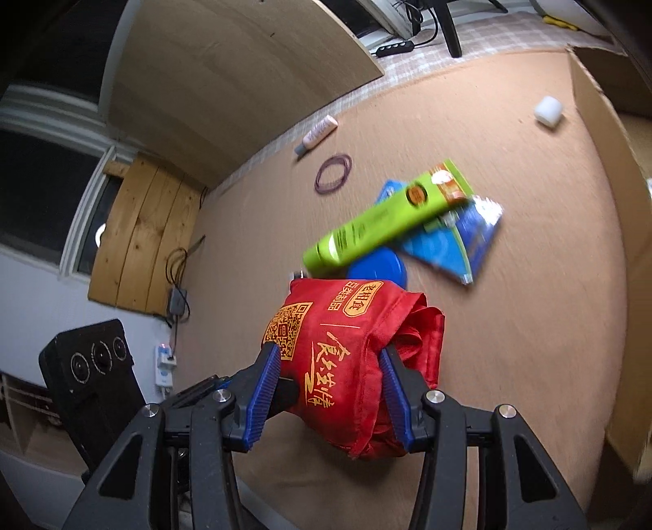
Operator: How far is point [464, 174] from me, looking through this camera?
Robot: Somewhere near 16.8 cm.
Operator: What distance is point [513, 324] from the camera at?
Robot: Point [513, 324] sits about 12.5 cm away.
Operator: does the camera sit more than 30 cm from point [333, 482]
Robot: No
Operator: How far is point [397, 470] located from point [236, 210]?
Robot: Approximately 48.3 cm.
